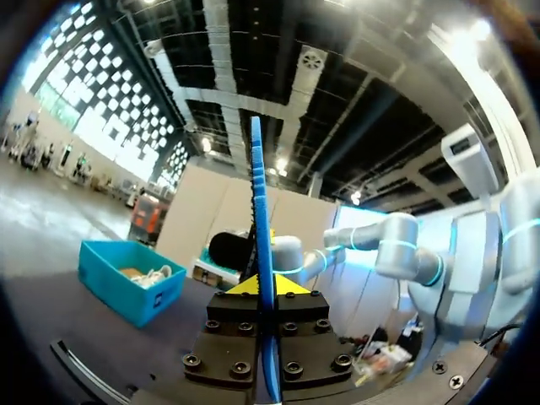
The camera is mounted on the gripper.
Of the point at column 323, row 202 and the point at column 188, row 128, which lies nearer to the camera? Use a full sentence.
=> Measured from the camera, the closer of the point at column 323, row 202 and the point at column 188, row 128 is the point at column 323, row 202.
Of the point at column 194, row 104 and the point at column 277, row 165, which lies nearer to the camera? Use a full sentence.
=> Measured from the camera, the closer of the point at column 194, row 104 and the point at column 277, row 165 is the point at column 194, row 104.
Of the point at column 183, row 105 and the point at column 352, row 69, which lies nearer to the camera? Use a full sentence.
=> Measured from the camera, the closer of the point at column 183, row 105 and the point at column 352, row 69 is the point at column 352, row 69.
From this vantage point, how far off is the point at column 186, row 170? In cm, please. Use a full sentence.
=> The camera sees the point at column 186, row 170 at a depth of 269 cm.
